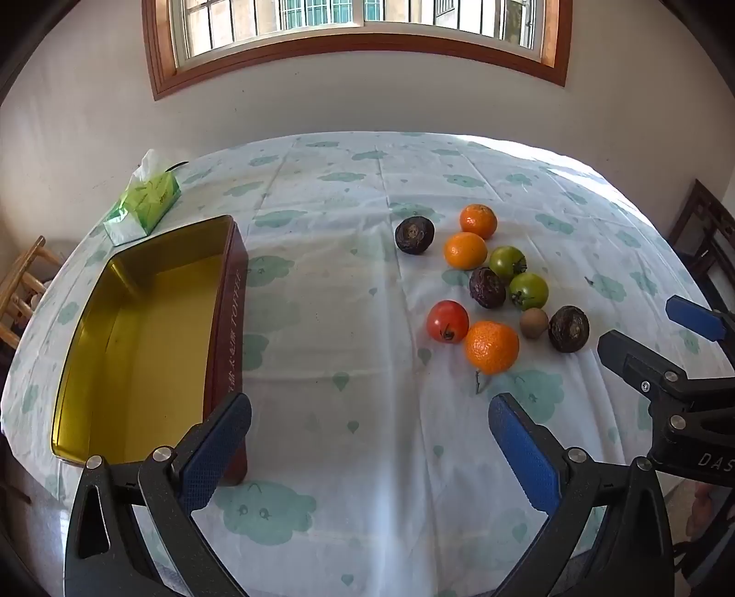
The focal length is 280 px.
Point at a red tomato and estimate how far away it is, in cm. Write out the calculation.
Location: (448, 322)
Edge pixels: (447, 300), (447, 343)
Span in pixels = 343 - 300 = 43 px
Real span: about 2.9 cm
Depth = focal length * real span / span in pixels = 280 * 2.9 / 43 = 18.9 cm
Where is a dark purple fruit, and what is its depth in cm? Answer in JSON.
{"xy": [414, 233], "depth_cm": 25.4}
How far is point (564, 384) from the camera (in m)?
0.169
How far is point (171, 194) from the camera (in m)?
0.369
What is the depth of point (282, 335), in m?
0.212
